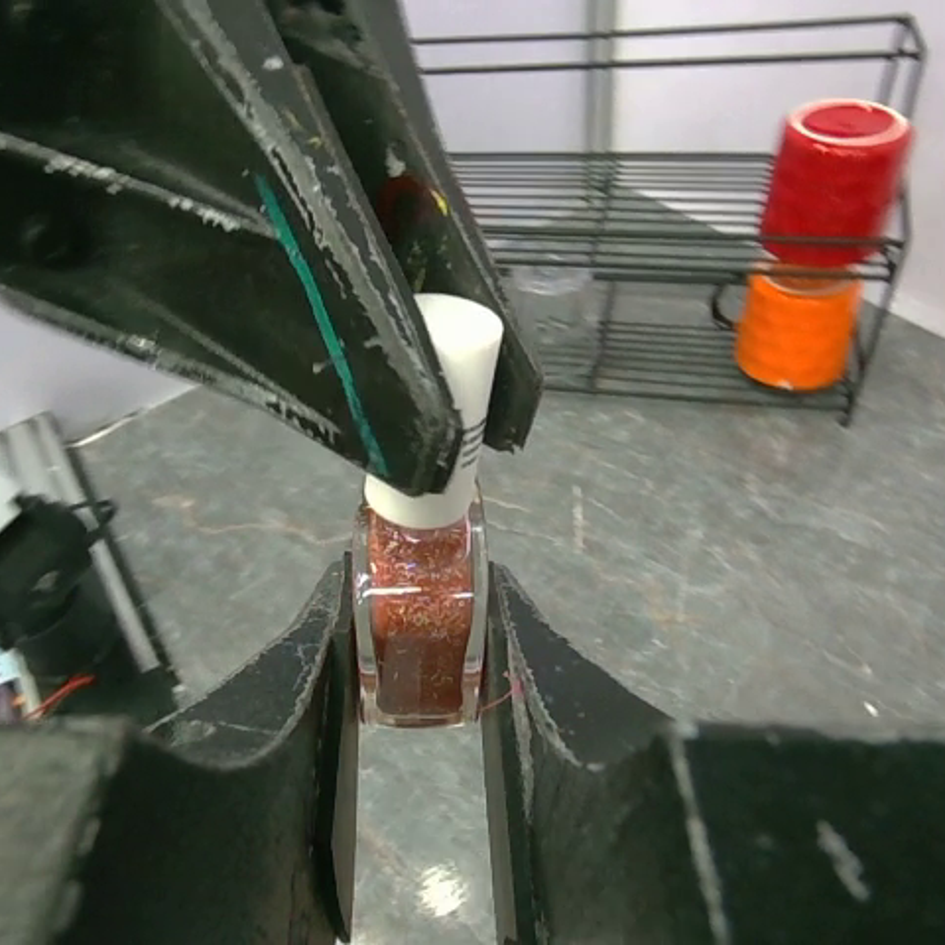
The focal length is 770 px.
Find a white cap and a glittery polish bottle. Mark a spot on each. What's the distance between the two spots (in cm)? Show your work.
White cap: pixel (463, 325), depth ≈ 9.9 cm
Glittery polish bottle: pixel (420, 546), depth ≈ 11.5 cm
Gap across the image ≈ 3.0 cm
Depth gap = 11.5 − 9.9 = 1.6 cm
Total distance = √(gap across the image² + depth gap²) = √(3.0² + 1.6²) = 3.4 cm
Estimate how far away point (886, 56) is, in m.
0.63
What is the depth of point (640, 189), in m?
0.93
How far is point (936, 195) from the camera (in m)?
0.66
